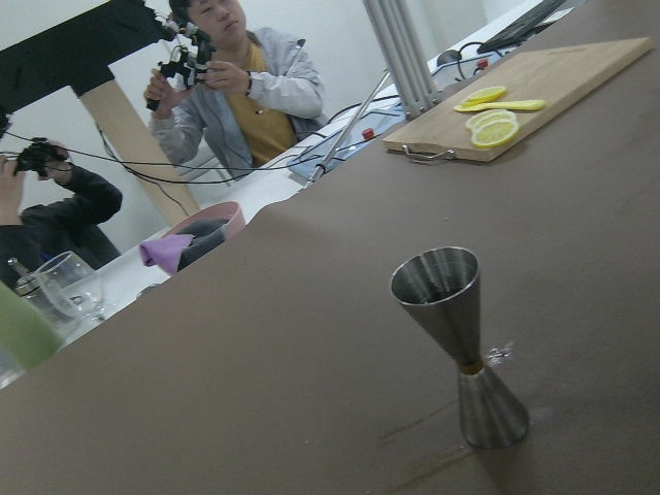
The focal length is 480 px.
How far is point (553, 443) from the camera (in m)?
0.27
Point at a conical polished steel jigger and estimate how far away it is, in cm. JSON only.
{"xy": [434, 286], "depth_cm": 26.1}
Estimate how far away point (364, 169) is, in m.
0.76
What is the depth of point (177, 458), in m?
0.39
